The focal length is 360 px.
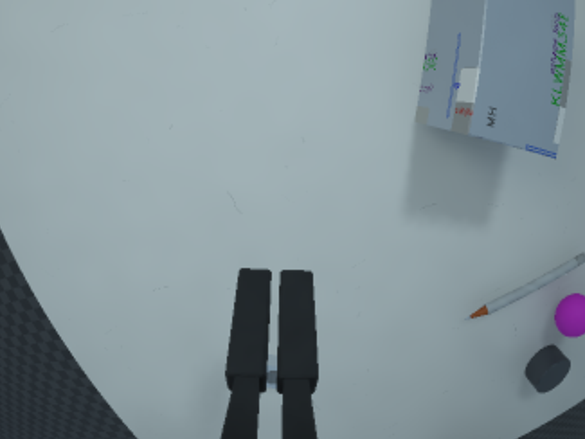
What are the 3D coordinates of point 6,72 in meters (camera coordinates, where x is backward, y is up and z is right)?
(-0.188, 0.105, -0.207)

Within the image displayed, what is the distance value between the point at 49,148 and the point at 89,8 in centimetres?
10.2

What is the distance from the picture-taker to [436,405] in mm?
319

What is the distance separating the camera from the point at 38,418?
1449mm

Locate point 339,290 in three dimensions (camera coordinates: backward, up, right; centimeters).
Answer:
(-26.1, -5.2, 3.4)

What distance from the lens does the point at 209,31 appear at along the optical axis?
195mm

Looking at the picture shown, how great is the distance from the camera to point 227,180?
0.749 ft

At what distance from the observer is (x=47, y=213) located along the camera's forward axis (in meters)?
0.227

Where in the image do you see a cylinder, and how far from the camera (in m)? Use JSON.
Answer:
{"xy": [548, 369], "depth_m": 0.284}

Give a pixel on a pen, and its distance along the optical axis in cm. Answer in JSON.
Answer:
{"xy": [530, 286], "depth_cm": 26.7}

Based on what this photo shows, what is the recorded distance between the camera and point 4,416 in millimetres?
1463

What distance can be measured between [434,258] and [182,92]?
0.211 meters

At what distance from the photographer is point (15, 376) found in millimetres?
1337

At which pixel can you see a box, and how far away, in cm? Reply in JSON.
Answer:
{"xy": [499, 38], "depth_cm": 14.1}

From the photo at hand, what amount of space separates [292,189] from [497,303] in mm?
201

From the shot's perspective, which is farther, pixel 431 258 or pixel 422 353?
pixel 422 353

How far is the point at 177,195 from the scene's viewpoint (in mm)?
229

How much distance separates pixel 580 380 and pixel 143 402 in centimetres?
53.0

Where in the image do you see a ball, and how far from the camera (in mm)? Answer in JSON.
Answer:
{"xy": [575, 315], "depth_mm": 255}
